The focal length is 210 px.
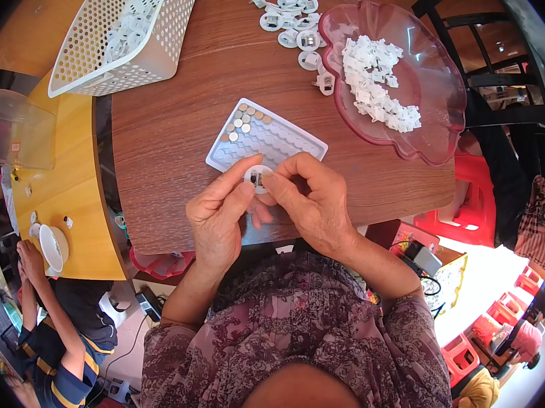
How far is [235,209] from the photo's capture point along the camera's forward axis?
197mm

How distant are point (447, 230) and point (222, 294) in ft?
2.833

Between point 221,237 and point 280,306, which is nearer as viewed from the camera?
point 221,237

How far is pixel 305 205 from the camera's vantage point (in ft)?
0.621

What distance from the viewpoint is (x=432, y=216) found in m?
0.718

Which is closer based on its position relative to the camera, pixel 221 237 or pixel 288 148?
pixel 221 237

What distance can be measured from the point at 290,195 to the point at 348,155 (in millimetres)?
130

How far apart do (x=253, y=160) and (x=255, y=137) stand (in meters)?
0.066

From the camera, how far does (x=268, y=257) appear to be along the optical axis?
1.296ft

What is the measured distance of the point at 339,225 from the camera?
7.45 inches

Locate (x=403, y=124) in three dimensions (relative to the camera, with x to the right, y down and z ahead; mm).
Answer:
(189, -115, 245)

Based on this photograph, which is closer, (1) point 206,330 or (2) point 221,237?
(2) point 221,237

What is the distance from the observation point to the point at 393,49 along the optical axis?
22.4 cm

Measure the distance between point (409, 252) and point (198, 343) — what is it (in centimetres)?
56.0

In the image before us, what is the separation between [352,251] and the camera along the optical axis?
208 mm

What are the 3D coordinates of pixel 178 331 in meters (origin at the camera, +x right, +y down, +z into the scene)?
(-0.136, 0.183, 0.238)

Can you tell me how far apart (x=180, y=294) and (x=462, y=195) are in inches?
55.60

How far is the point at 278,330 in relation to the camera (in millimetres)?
218

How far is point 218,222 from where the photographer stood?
0.194 metres

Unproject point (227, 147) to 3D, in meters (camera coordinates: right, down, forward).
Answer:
(-0.058, -0.072, 0.260)

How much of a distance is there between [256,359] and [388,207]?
275mm
